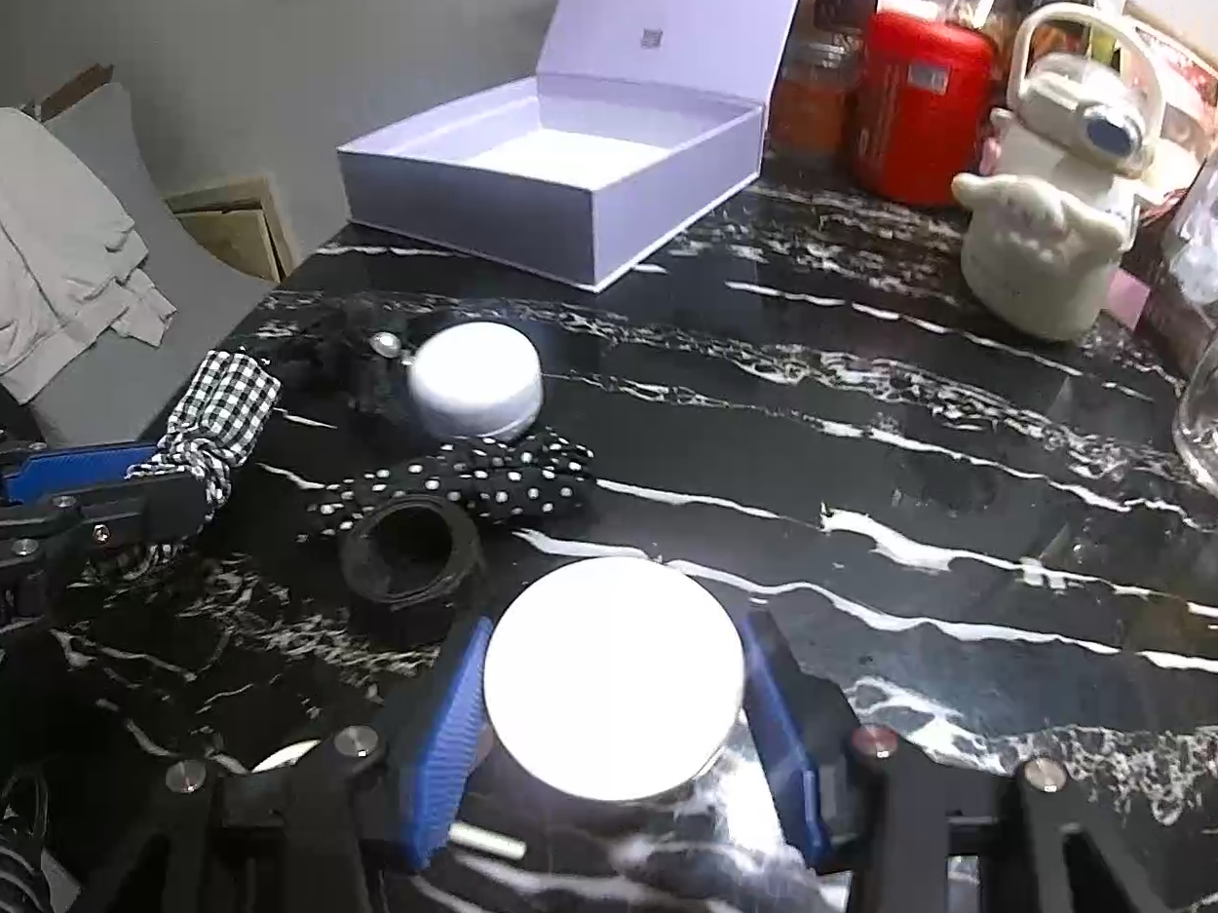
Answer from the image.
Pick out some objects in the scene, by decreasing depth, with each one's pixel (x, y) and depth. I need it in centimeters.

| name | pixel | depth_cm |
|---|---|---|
| red plastic jar | [924, 94] | 32.8 |
| black polka dot fabric | [542, 475] | 19.4 |
| black tape roll | [406, 566] | 19.3 |

